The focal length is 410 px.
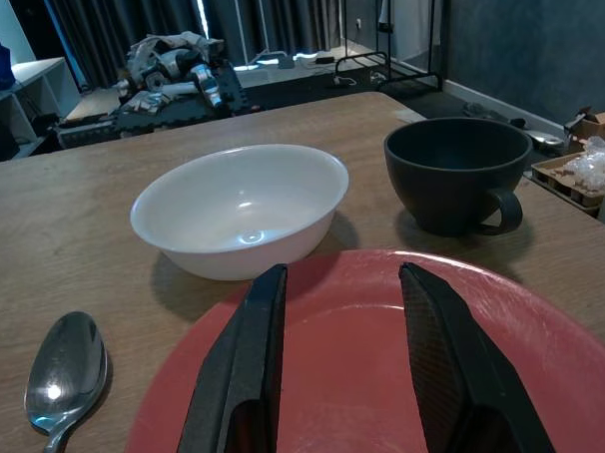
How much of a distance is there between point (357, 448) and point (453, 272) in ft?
0.376

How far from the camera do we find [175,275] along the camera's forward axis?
0.987 feet

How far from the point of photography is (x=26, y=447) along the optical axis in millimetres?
201

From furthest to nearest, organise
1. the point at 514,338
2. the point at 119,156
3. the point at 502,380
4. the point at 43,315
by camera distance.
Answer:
1. the point at 119,156
2. the point at 43,315
3. the point at 514,338
4. the point at 502,380

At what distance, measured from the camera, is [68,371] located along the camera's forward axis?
0.217 metres

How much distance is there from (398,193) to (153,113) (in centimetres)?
142.7

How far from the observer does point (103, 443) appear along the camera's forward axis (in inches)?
7.75

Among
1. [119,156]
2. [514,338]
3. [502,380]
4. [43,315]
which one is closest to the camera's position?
[502,380]

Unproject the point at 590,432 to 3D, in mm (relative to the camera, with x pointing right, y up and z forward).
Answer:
(116, -83, 164)

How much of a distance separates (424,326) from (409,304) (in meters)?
0.012

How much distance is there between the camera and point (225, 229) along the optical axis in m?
0.329

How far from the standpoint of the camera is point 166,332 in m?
0.254

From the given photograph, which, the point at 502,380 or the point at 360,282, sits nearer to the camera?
the point at 502,380

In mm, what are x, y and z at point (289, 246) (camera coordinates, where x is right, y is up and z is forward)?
(-8, -13, 249)

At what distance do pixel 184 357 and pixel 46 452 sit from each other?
0.242 ft

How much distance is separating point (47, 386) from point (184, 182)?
7.15 inches

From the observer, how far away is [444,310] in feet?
0.269

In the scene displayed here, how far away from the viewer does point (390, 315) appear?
23.6 cm

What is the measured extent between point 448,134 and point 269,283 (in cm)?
27.8

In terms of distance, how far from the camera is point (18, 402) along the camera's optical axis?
0.224 metres

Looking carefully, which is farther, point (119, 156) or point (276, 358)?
point (119, 156)

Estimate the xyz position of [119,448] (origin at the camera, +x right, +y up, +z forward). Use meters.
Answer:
(-0.088, -0.106, 0.193)
